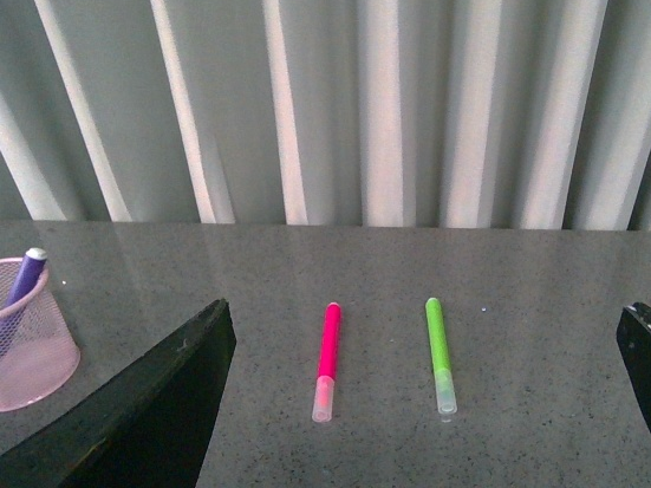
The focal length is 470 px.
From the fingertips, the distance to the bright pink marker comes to 0.366 m.
